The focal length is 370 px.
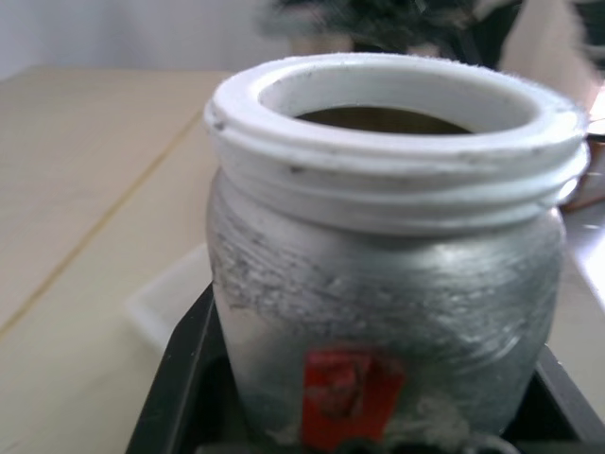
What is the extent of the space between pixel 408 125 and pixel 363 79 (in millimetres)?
12

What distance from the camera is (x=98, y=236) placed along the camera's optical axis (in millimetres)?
308

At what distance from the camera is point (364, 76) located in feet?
0.204

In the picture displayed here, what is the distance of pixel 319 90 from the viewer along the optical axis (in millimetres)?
63

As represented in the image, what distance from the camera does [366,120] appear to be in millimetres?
67

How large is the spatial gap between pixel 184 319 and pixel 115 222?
0.291 m

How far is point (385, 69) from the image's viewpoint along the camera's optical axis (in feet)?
0.202

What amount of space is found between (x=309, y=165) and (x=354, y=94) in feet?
0.075

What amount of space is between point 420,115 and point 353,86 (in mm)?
13

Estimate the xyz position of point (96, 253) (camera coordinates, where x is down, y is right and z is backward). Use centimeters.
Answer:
(1.9, -16.3, -29.3)

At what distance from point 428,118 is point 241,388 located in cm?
5.5

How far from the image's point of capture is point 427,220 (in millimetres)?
50

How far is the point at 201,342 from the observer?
63mm

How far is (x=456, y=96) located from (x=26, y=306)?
298mm

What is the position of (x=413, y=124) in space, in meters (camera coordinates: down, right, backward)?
(-0.019, 0.020, -0.067)

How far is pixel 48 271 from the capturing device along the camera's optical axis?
0.275 meters

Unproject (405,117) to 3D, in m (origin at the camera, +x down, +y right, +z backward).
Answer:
(-0.020, 0.018, -0.066)

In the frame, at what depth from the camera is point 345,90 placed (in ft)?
0.208
